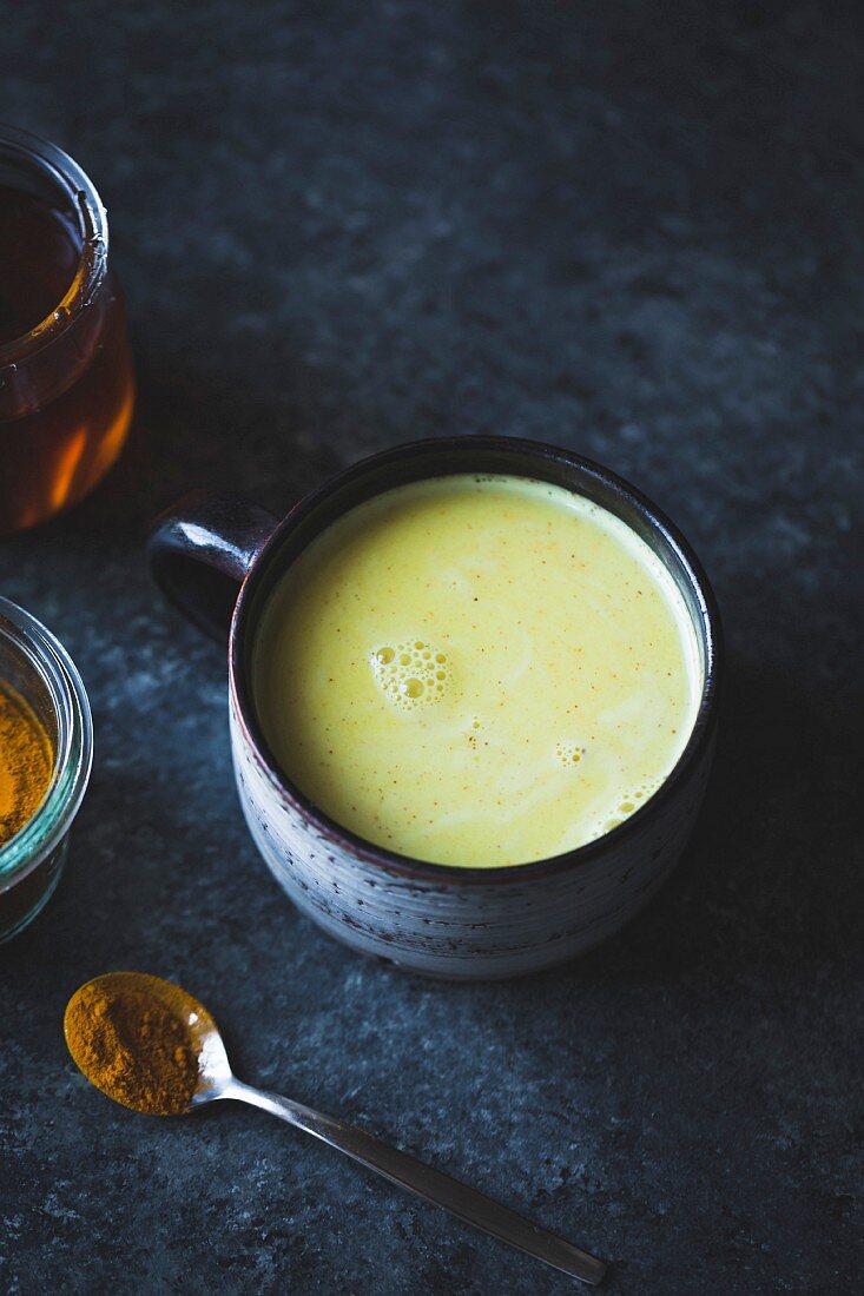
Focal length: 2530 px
- Estimate the distance between the camera and the mug rim at (423, 865). Tell me briefly.
- 47.6 cm or so.
- Estimate the distance between the camera and the ceramic mug at (382, 879). Tell me briefly.
- 48.3 cm or so.
- Estimate the distance between the camera and the mug handle at (206, 555). Tell me briefly.
- 51.8 cm or so.
- Estimate the distance between the camera and the yellow liquid. Tell me briefly.
- 51.4 cm or so.
- Estimate the distance between the camera and the metal spoon at (361, 1143). Tell me briefly.
- 51.6 cm or so.
- Estimate the distance between the camera and the turmeric powder on spoon at (137, 1040). Tell me briefly.
- 52.9 cm or so.
- Estimate the distance that separates the turmeric powder on spoon at (137, 1040) and the ceramic mug at (382, 879). Tell me briefly.
- Estimated: 7.9 cm.
